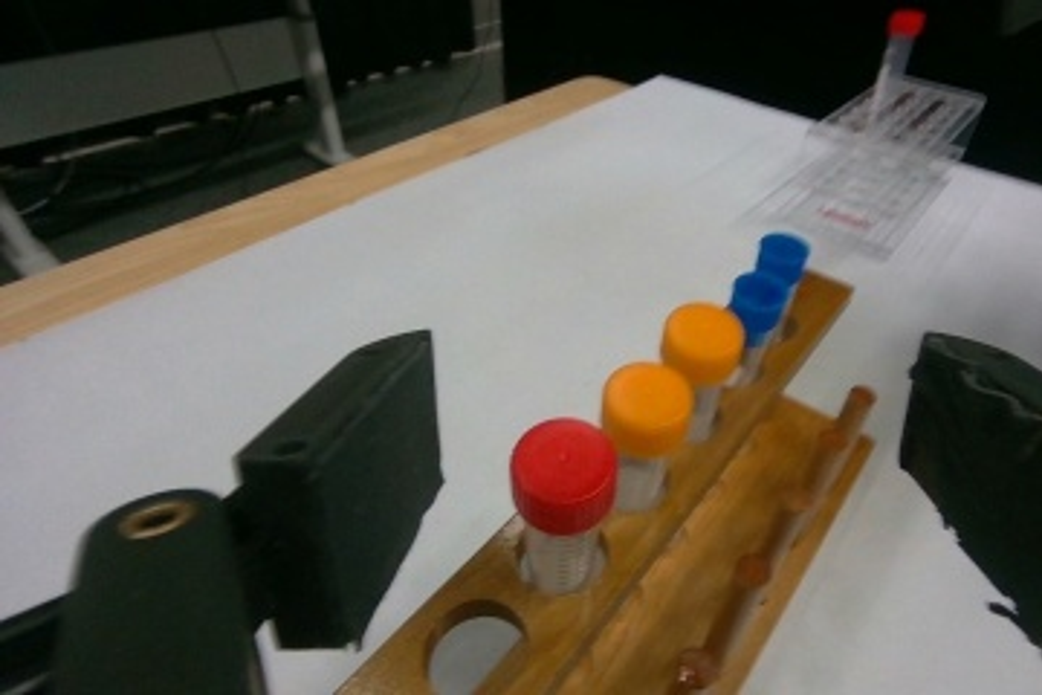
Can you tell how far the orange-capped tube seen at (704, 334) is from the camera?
~16.1 centimeters.
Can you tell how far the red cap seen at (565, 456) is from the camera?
~12.1 centimeters.
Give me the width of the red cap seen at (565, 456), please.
~1.9 centimeters.
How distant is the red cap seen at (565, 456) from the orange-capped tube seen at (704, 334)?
~5.7 centimeters.
